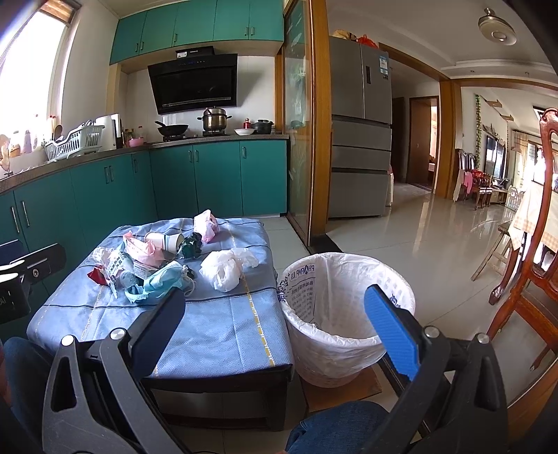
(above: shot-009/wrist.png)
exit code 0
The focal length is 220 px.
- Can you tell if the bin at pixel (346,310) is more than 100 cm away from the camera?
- no
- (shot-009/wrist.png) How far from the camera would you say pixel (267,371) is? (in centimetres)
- 24 cm
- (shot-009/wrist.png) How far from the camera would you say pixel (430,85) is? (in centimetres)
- 282 cm
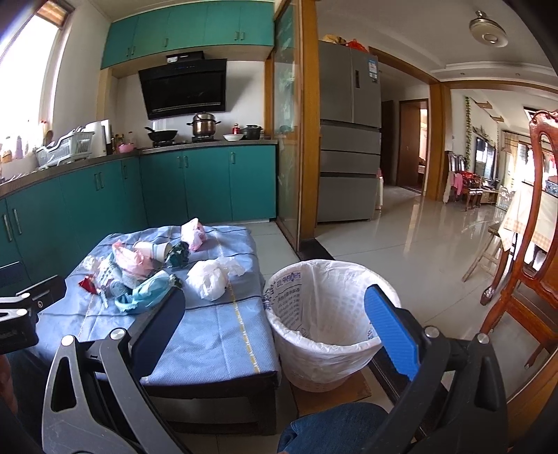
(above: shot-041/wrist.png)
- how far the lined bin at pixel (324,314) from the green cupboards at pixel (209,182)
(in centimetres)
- 164 cm
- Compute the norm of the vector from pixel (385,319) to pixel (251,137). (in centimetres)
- 209 cm
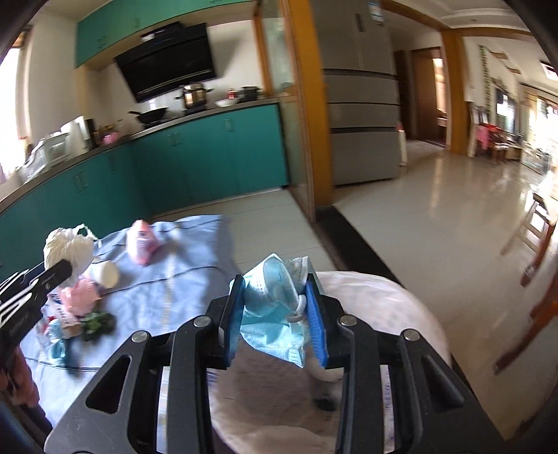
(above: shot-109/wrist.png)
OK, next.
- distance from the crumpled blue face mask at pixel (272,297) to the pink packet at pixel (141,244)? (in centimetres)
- 35 cm
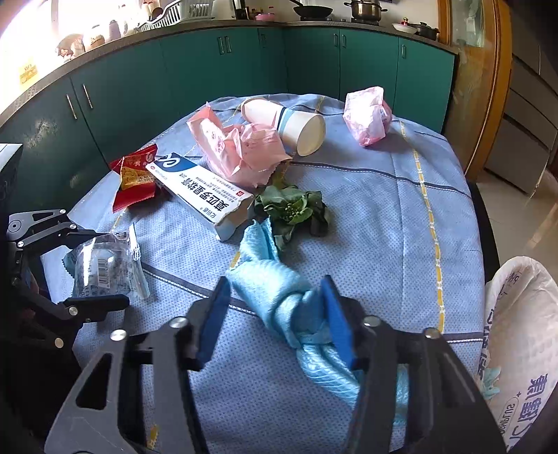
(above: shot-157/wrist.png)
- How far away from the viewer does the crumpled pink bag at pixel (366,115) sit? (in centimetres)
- 22 cm
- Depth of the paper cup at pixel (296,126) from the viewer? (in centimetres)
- 21 cm
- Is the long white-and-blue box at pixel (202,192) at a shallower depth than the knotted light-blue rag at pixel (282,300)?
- no
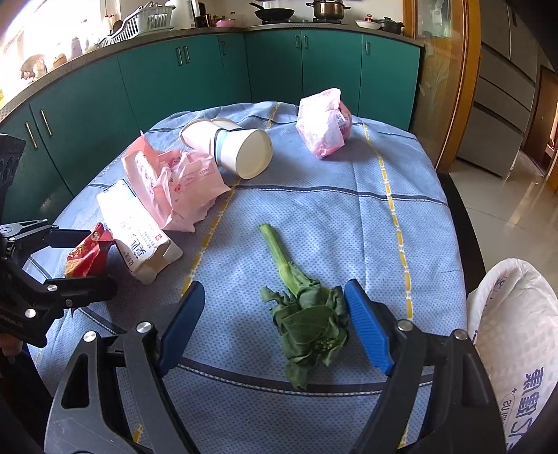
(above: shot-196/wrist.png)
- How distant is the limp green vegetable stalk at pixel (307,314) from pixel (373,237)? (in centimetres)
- 9 cm
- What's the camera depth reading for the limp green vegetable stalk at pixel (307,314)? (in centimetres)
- 10 cm
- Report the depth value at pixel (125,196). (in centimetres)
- 18 cm
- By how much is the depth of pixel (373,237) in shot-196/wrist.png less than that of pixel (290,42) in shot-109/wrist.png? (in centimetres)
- 65 cm
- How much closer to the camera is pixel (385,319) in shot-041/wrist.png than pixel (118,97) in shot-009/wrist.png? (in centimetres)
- 144 cm
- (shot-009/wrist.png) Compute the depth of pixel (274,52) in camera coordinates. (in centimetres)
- 181 cm
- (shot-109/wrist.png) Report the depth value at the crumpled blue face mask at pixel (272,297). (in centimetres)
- 11 cm
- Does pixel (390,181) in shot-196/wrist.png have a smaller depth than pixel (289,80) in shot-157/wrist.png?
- yes
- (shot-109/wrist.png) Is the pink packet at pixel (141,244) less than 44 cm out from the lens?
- yes
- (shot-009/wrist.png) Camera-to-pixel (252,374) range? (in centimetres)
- 23 cm
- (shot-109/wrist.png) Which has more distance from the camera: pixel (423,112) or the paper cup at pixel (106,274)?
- pixel (423,112)
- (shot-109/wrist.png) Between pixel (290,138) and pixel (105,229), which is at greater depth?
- pixel (290,138)
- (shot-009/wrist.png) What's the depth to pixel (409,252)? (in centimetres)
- 148 cm
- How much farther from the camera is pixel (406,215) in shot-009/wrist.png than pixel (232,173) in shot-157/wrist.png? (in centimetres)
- 210 cm
